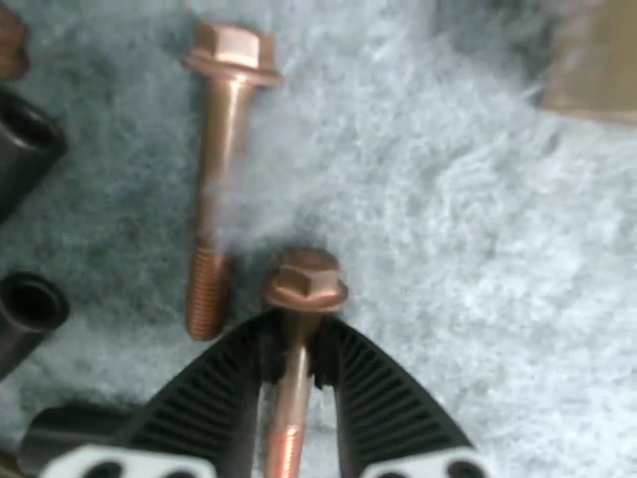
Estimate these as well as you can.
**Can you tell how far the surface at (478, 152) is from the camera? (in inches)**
~4 inches

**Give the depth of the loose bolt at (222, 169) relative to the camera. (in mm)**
~96 millimetres

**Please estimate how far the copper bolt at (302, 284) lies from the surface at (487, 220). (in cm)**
~4 centimetres

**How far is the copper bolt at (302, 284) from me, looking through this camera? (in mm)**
~98 millimetres

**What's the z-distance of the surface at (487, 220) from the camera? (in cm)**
~10 centimetres

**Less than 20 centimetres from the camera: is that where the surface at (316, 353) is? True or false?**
true

